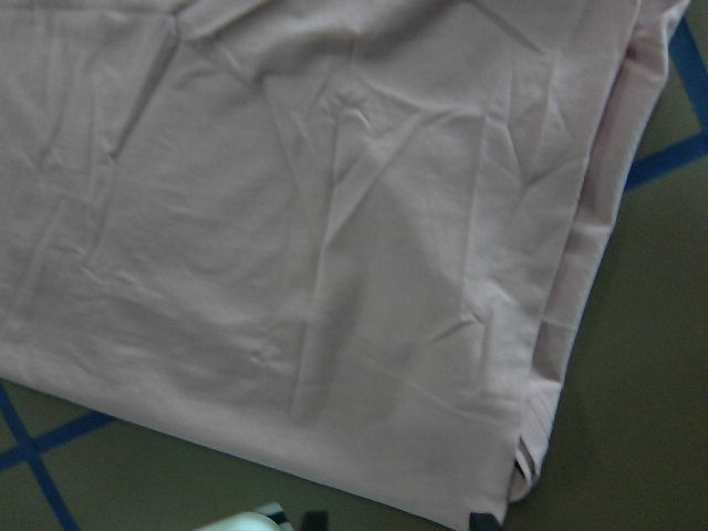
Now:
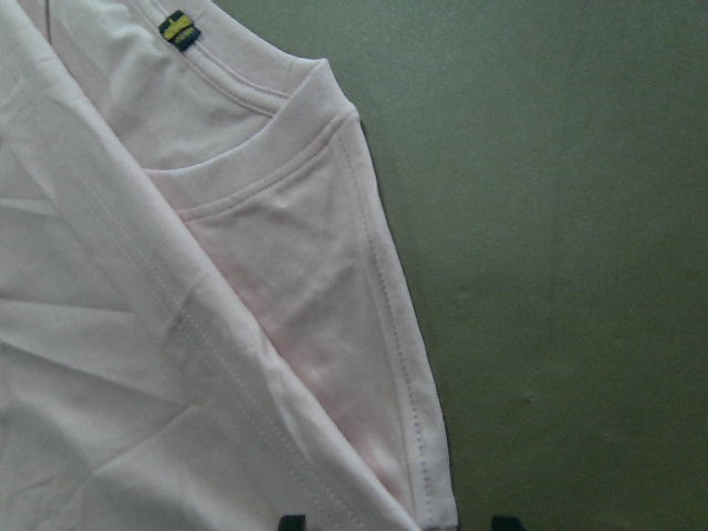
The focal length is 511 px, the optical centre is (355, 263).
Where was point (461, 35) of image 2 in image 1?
out of view
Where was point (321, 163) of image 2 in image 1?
out of view
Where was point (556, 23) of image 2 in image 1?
out of view
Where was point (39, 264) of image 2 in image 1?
out of view
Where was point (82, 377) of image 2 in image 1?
out of view
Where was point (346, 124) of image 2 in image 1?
out of view
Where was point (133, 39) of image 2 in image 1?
out of view
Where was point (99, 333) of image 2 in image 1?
out of view
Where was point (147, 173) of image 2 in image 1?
out of view
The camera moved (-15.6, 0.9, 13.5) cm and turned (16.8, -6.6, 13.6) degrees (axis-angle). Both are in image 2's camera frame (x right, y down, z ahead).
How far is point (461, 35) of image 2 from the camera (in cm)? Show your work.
Same point in image 1: out of view, so can't triangulate
Depth by eye ≈ 16.8 cm
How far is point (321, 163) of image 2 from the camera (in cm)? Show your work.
Same point in image 1: out of view, so can't triangulate
Depth by eye ≈ 17.7 cm
